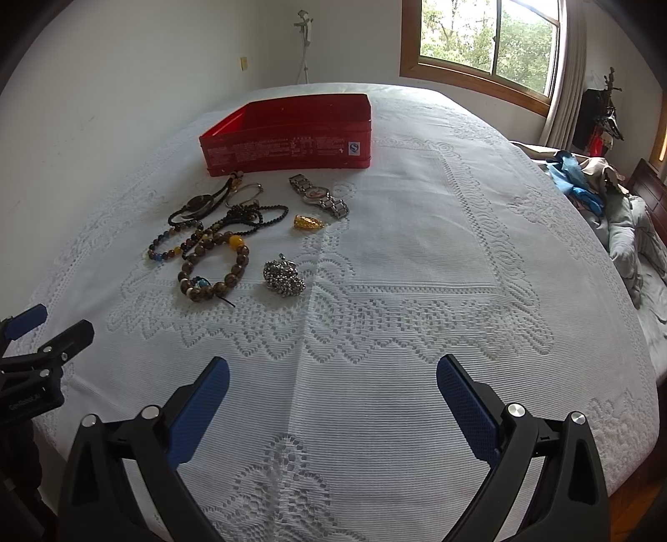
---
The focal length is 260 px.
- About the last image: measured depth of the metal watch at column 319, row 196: 0.264 m
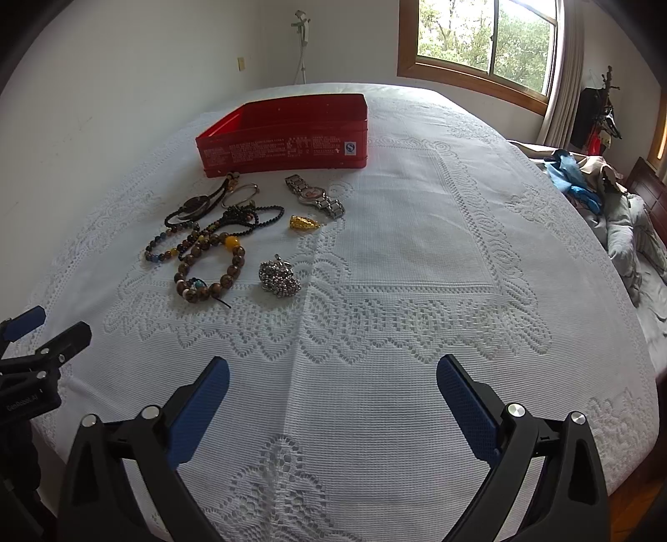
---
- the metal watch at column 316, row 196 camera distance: 0.263 m
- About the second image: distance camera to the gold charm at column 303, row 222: 0.238 m
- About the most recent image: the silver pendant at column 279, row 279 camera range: 0.190 m
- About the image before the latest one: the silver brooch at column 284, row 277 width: 0.026 m
